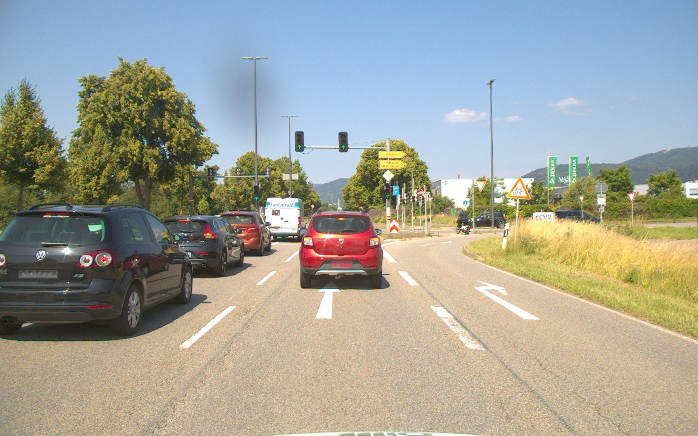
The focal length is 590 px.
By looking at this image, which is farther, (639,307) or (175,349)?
(639,307)

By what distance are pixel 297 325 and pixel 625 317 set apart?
482 cm

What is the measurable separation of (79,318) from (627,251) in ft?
47.3

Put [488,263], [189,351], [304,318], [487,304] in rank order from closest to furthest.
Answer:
[189,351] → [304,318] → [487,304] → [488,263]

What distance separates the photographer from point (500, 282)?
13114 mm

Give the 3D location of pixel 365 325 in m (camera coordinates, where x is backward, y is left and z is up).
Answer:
(-8.22, -0.15, -1.48)

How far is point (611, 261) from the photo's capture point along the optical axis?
1558cm

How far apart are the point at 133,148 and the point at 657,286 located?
2049 inches

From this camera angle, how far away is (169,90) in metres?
59.1

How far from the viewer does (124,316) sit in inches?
279

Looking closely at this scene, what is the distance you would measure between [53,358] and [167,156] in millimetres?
59861

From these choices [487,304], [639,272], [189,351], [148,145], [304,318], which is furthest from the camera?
[148,145]

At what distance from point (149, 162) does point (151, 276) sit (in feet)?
173

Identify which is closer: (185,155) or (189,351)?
(189,351)

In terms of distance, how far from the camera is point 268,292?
11.4 m

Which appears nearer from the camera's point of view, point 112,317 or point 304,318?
point 112,317

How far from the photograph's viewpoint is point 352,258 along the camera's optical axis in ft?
38.4

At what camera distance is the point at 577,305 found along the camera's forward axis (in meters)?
9.88

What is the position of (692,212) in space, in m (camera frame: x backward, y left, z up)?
(-65.51, -37.67, 0.20)

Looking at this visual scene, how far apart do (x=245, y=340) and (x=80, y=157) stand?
48753 mm

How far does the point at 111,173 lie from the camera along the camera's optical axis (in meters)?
50.8

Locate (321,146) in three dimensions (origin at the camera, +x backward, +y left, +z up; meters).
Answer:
(-42.38, 2.43, 4.69)

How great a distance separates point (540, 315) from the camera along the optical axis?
8.85m
